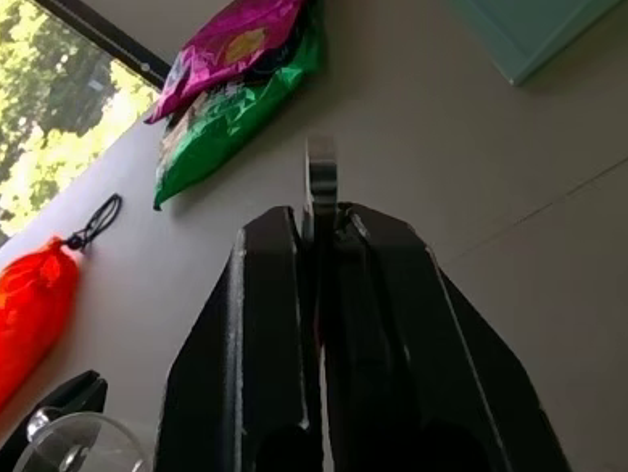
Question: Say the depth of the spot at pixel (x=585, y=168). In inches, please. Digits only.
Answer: 11.9

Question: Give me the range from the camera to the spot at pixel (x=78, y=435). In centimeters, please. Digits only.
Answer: 30.3

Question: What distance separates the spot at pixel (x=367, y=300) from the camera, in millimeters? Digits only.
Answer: 73

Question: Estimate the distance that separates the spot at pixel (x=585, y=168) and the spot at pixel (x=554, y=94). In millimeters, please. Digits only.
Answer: 51

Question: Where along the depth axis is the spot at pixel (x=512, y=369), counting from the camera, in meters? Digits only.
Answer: 0.069

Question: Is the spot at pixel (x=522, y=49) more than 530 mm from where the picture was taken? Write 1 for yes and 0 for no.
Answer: 0

